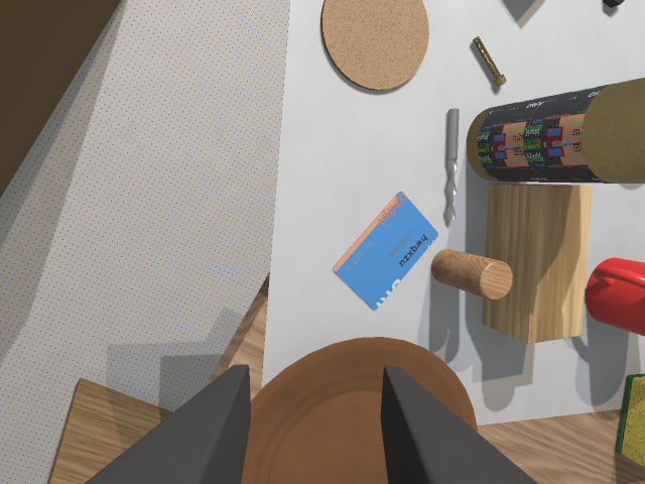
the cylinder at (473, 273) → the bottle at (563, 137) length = 112mm
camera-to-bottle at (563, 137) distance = 315mm
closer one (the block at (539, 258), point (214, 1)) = The block at (539, 258)
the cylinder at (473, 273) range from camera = 361mm
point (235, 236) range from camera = 1178mm
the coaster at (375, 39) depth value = 364mm
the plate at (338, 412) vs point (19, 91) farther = Point (19, 91)
